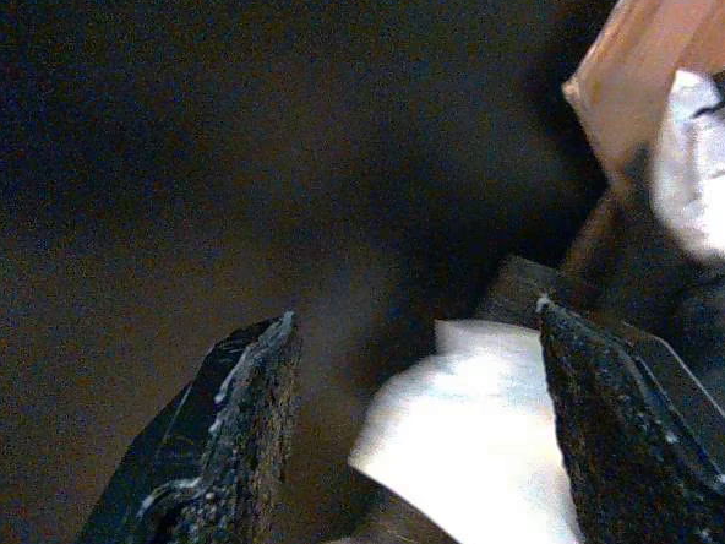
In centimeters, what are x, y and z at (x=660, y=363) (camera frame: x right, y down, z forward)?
(4.3, 1.3, 7.0)

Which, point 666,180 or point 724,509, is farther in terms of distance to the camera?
point 666,180

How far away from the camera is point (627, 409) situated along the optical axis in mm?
69

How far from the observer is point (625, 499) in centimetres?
7.0

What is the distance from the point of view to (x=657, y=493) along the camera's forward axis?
0.207 feet

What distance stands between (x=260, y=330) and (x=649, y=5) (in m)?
0.230

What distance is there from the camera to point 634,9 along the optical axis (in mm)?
212

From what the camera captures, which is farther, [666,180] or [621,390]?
[666,180]

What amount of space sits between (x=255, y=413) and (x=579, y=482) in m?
0.057

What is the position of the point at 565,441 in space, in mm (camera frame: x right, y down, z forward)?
(38, 32, 92)

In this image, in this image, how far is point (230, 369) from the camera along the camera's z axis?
78 millimetres

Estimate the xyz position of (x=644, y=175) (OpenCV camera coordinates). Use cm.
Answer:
(14.9, -5.1, 26.0)

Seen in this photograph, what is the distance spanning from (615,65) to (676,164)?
0.214ft

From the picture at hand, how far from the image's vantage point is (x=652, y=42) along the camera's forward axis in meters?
0.225

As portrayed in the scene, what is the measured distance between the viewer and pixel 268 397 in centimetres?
8.5

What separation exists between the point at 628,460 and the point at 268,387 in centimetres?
5.6

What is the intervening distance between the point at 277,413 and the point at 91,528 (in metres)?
0.037

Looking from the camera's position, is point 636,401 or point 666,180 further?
point 666,180

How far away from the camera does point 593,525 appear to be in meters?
0.080

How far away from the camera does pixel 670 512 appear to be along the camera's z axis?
0.201 feet
